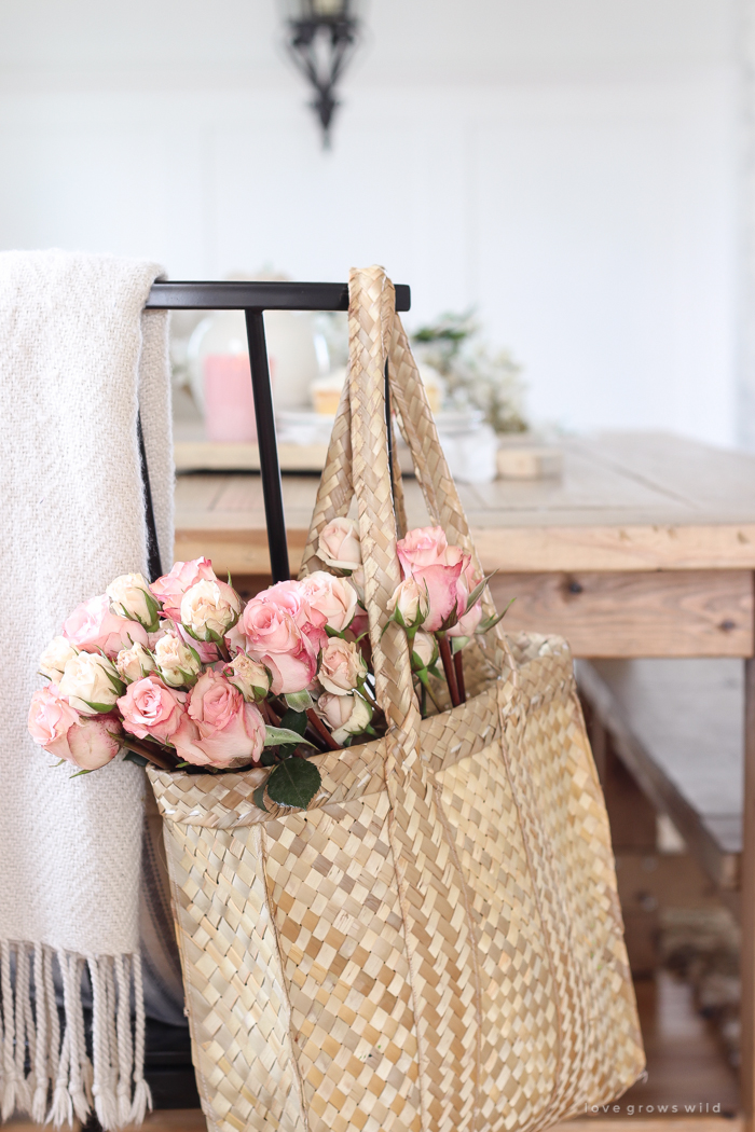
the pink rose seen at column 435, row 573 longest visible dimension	0.064 metres
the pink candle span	0.098 metres
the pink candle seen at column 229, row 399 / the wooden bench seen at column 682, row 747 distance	0.664 metres
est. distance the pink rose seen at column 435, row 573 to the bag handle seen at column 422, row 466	0.129 metres
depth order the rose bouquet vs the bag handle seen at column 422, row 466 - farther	the bag handle
